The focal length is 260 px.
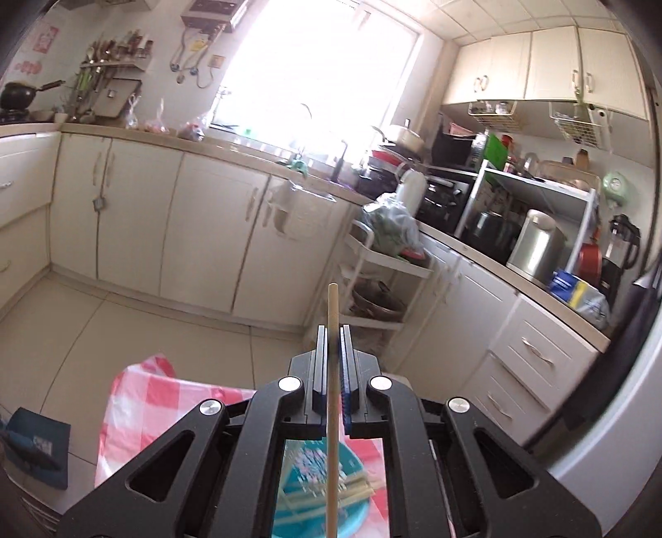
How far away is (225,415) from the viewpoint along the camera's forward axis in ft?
0.218

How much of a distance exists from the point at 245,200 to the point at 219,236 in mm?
195

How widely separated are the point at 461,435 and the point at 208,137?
151.7 centimetres

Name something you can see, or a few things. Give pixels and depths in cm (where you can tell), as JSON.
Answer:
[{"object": "dark blue bag", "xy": [32, 446]}, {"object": "wooden chopstick", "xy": [332, 306]}, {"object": "cluttered counter", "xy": [516, 231], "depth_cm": 98.9}, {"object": "teal basket", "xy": [301, 509]}]

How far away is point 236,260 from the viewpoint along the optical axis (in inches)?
42.85

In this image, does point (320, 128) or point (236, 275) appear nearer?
point (236, 275)

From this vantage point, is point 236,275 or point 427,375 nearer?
point 427,375

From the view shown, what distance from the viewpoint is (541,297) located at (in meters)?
0.592

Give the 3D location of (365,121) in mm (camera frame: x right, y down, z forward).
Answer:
(242, -977, 1479)

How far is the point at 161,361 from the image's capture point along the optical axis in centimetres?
47.7

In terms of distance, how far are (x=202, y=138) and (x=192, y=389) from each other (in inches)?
47.94

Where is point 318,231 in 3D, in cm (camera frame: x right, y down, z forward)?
(-4.1, -15.2, 102.7)

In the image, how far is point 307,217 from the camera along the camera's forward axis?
969 millimetres

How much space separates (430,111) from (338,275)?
140.1 centimetres

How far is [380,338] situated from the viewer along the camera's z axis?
1.247 meters

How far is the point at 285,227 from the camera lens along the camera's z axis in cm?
97.4

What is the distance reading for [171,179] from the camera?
85.3 cm

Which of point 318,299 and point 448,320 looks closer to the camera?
point 448,320
